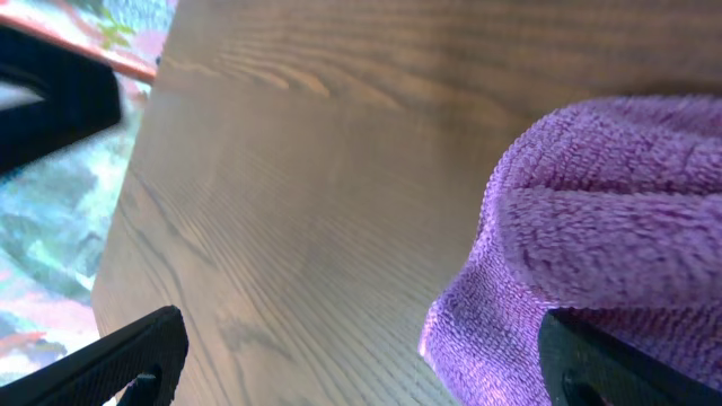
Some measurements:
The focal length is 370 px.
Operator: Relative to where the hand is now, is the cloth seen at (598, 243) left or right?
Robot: right
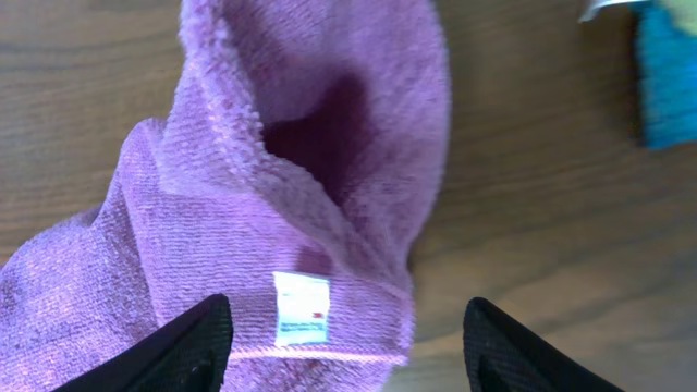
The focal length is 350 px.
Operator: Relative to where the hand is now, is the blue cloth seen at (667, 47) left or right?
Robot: right
